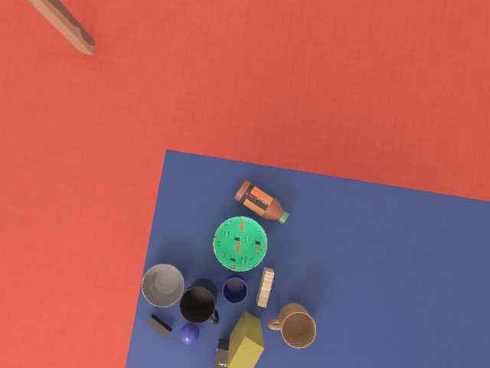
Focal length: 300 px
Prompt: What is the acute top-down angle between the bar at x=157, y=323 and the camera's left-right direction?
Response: 37°

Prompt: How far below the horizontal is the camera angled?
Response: 85°

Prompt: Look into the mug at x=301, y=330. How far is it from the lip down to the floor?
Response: 7 centimetres

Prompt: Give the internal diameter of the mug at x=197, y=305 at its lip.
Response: 8 centimetres

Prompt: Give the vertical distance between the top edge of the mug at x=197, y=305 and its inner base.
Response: 10 centimetres

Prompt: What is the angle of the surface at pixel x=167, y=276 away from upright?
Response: 90°

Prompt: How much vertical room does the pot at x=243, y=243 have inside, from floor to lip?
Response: 6 centimetres

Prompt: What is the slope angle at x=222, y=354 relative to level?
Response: 0°

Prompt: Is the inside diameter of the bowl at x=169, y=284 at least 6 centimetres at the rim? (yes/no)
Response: yes

